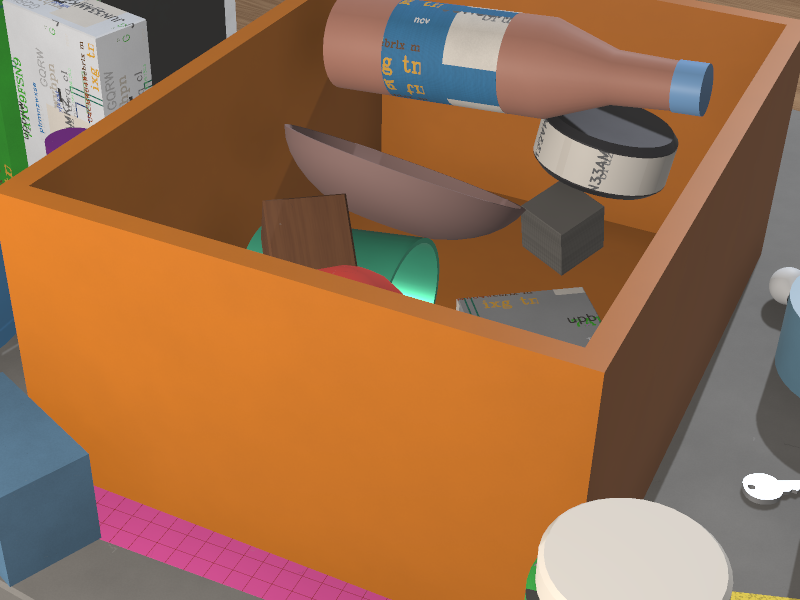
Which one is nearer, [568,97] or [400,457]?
[400,457]

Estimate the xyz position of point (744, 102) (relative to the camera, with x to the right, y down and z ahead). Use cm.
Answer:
(18.7, -10.7, 70.1)

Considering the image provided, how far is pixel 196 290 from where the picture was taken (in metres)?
0.577

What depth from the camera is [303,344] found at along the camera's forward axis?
0.564 m

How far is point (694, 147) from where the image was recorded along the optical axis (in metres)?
0.863

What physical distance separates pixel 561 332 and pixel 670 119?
0.632ft

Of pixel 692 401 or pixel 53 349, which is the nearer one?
pixel 53 349

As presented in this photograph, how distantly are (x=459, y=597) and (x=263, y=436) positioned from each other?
0.388 feet

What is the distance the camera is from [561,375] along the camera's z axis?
0.509 meters

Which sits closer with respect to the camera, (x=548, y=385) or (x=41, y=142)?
(x=548, y=385)

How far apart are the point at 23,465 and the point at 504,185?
1.467ft

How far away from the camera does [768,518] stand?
679 mm

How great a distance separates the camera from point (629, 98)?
738 millimetres

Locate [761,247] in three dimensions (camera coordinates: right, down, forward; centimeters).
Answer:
(24.7, -3.6, 88.5)

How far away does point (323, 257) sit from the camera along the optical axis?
68.6cm

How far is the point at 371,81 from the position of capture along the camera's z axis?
0.796 metres

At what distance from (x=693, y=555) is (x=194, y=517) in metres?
0.287

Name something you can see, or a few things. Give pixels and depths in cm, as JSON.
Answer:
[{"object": "key", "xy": [767, 488], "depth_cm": 69.3}, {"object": "can", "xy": [608, 151], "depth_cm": 76.0}]
